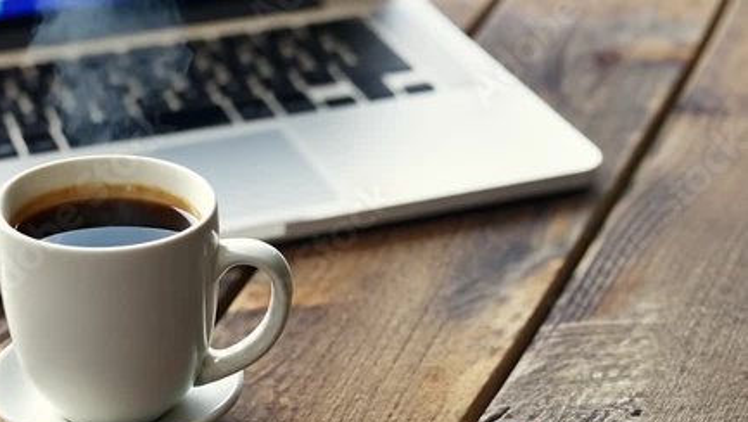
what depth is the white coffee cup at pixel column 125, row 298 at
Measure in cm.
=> Roughly 75.8 cm.
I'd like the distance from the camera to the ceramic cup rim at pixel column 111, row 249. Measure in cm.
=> Somewhere near 75.0 cm.
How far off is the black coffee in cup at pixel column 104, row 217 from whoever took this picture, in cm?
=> About 79.7 cm.
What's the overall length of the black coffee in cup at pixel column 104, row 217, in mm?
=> My estimate is 68 mm.
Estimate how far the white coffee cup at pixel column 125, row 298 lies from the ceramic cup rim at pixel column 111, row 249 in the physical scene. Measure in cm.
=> That's roughly 1.9 cm.
